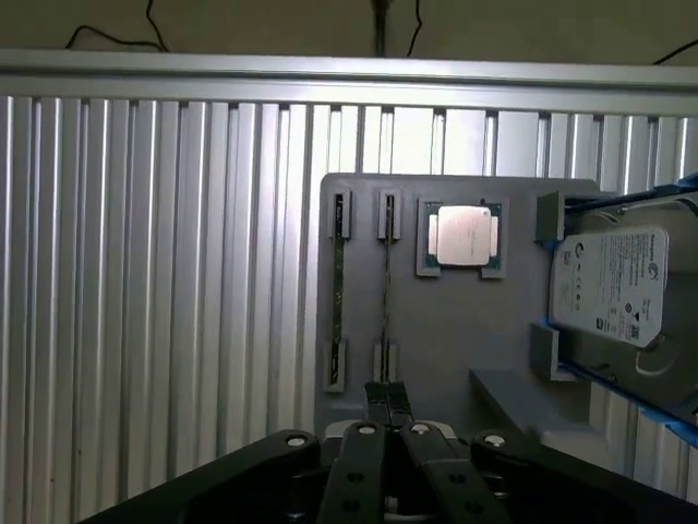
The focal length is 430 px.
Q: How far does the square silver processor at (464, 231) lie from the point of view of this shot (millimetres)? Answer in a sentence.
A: From where the picture was taken, the square silver processor at (464, 231) is about 305 millimetres away.
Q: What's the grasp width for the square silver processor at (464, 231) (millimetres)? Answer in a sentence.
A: The real-world width of the square silver processor at (464, 231) is close to 39 millimetres.
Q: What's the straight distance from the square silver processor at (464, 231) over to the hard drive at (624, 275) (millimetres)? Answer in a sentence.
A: The distance from the square silver processor at (464, 231) to the hard drive at (624, 275) is 107 millimetres.
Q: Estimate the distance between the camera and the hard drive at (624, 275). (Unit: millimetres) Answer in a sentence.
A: Along the camera's viewing axis, the hard drive at (624, 275) is 224 millimetres out.
